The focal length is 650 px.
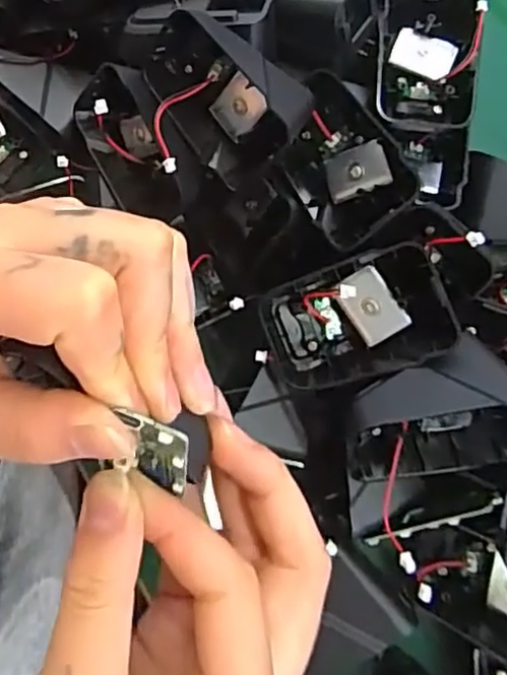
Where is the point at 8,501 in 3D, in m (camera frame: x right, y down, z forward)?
(-0.142, 0.086, 0.399)

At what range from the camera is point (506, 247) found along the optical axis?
29.6cm

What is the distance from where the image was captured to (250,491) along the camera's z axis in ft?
0.717

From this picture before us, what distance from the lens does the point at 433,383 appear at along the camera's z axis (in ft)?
0.832

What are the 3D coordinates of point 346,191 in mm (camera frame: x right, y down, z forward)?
(39, -64, 270)

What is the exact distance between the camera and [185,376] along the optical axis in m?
0.199

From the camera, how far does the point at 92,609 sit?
0.187 meters

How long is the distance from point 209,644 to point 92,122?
0.650 ft

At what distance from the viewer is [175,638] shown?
0.238 m

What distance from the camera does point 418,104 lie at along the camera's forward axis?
294 millimetres

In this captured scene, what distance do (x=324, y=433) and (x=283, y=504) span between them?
0.370 ft

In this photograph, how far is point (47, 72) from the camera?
0.935ft

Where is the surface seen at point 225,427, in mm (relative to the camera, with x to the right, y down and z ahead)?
(-10, 23, 212)

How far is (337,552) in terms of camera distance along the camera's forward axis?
297mm
